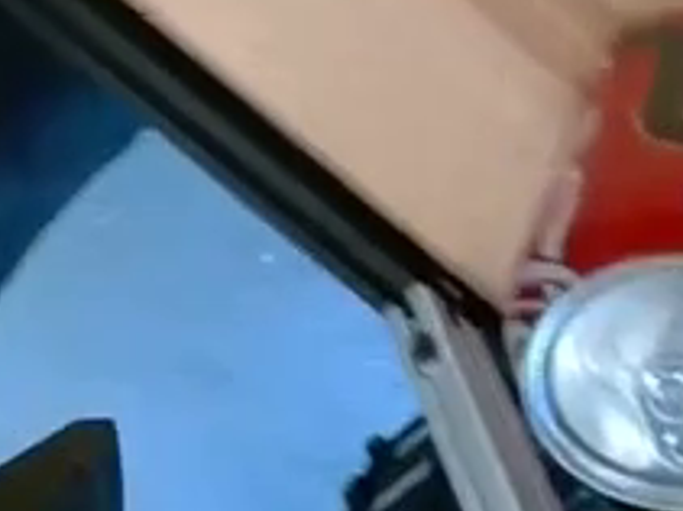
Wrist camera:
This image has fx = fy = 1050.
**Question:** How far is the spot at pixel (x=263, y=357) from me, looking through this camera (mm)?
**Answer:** ~1302 millimeters.

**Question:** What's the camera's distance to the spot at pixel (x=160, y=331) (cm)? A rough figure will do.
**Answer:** ~133 centimeters.

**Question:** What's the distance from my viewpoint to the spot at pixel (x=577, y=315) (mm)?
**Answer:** ~184 millimeters.

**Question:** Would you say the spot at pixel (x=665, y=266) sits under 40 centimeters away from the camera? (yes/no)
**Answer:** Yes.

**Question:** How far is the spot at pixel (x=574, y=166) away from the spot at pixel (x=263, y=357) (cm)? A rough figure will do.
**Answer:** ~111 centimeters.

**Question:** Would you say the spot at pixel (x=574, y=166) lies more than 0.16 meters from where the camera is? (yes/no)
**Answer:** Yes.

